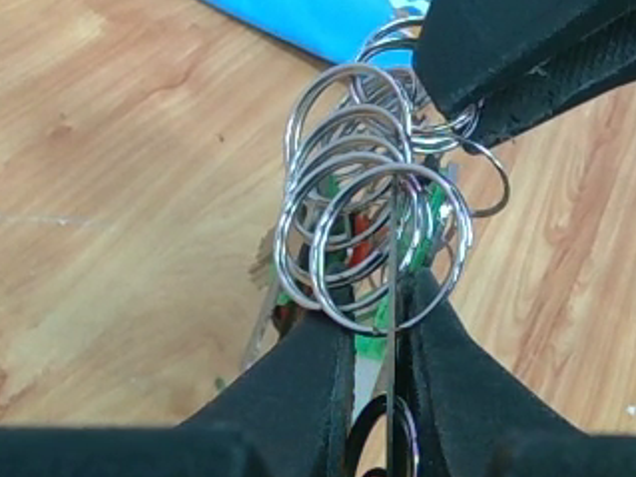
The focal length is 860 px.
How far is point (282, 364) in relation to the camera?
10.1cm

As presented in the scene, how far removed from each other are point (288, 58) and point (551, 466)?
38.4 centimetres

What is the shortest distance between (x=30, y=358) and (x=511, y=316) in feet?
0.60

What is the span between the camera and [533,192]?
1.331ft

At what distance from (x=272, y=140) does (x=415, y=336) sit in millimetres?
263

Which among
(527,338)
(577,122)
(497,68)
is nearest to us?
(497,68)

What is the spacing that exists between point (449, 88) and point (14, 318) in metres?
0.19

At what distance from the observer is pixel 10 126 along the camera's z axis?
1.058 ft

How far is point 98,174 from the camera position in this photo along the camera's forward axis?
0.32 m

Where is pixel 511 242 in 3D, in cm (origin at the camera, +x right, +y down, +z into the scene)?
(8.6, 0.1, 37.8)

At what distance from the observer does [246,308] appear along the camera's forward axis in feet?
1.01

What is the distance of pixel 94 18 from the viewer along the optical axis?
376 millimetres

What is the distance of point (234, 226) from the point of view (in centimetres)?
32.9

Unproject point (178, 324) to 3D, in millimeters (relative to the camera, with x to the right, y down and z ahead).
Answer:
(-46, 28, 295)

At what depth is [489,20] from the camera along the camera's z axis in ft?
0.42

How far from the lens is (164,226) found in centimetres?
31.8

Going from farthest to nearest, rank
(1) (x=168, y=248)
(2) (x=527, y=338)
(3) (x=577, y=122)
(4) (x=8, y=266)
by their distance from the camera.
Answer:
(3) (x=577, y=122), (2) (x=527, y=338), (1) (x=168, y=248), (4) (x=8, y=266)

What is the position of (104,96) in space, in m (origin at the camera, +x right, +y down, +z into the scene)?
(-0.084, -0.057, 0.349)

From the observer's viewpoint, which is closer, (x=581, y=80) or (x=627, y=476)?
(x=627, y=476)

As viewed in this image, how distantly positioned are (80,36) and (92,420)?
17.4 cm

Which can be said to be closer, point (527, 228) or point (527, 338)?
point (527, 338)
